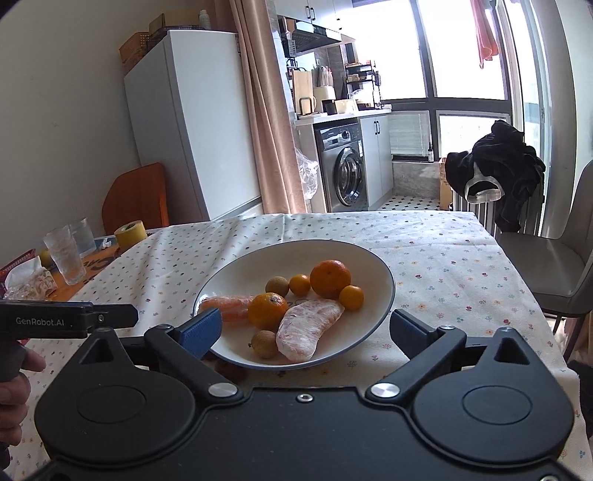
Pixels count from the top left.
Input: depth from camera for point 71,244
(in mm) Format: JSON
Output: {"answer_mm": 438}
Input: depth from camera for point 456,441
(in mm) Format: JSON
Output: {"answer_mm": 36}
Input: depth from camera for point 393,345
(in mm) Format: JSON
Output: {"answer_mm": 229}
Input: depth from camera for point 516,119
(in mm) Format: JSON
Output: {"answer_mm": 1669}
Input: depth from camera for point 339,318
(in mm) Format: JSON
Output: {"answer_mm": 265}
